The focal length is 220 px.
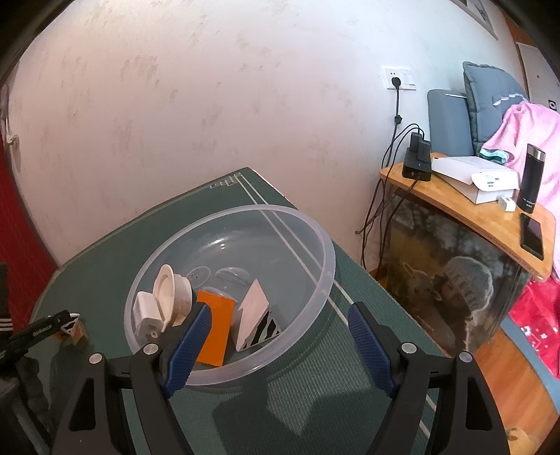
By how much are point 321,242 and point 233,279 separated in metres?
0.101

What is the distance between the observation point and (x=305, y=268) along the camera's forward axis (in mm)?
218

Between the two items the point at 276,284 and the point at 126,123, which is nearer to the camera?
the point at 276,284

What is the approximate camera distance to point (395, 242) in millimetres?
717

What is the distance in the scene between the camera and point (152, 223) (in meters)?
0.428

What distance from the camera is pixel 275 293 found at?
7.99 inches

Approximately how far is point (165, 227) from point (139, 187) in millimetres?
228

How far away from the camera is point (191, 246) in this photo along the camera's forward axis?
274 mm

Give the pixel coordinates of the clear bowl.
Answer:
[315, 238]

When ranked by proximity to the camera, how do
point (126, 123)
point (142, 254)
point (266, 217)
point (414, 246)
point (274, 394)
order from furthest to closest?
point (414, 246) → point (126, 123) → point (142, 254) → point (266, 217) → point (274, 394)

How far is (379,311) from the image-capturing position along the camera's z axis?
0.159m

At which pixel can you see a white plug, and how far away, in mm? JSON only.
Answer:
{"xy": [149, 315], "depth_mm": 159}

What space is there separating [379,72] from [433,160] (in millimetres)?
349

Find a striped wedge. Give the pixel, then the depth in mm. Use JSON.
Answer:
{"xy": [256, 319], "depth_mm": 148}

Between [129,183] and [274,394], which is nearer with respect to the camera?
[274,394]

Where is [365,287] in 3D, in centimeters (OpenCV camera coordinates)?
(7.6, 3.8, 18.2)

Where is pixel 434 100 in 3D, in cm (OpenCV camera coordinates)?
(61.6, -58.2, 55.1)

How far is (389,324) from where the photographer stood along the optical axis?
0.148 m

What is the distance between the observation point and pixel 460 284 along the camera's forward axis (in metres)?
0.478

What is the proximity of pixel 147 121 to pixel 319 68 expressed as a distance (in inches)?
19.63

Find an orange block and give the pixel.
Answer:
(214, 333)
